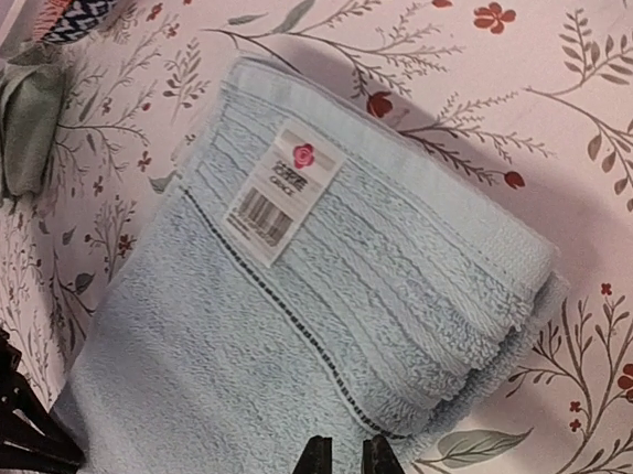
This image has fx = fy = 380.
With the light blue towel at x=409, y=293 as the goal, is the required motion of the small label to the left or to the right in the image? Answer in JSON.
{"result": "right"}
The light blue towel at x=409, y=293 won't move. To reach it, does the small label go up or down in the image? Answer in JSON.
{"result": "down"}
